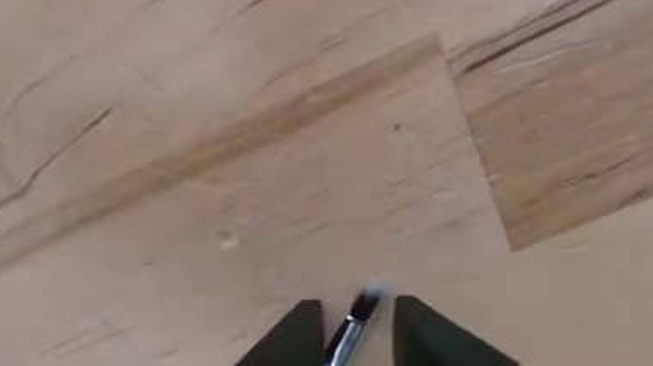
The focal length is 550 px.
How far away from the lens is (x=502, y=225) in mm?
106

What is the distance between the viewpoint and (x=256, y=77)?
0.095 metres

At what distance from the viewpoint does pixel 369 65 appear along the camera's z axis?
9.5cm

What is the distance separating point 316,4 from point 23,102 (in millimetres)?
54

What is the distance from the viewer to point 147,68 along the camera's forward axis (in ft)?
0.310

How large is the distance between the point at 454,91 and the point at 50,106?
7.0 centimetres

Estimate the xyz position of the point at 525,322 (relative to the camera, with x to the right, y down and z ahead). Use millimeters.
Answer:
(41, 29, 113)

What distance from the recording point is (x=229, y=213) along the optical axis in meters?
0.104

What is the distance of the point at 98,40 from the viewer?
9.3cm

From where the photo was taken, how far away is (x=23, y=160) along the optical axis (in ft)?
0.327

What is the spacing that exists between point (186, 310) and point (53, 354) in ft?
0.104

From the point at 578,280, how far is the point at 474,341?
3.9 cm

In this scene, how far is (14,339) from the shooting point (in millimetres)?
113

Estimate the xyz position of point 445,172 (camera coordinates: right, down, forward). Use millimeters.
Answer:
(22, -2, 102)

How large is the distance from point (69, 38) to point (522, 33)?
0.075 m

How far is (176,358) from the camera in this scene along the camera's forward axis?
0.115m

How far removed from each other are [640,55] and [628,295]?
0.048 metres

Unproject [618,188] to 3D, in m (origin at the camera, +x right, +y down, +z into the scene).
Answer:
(0.054, 0.001, 0.103)
